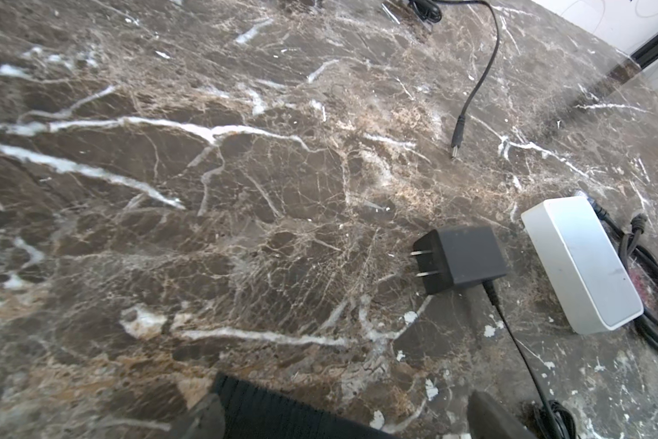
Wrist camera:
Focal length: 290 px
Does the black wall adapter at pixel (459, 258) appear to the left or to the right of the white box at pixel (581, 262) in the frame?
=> left
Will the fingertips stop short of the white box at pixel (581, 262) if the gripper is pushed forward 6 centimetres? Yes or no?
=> yes
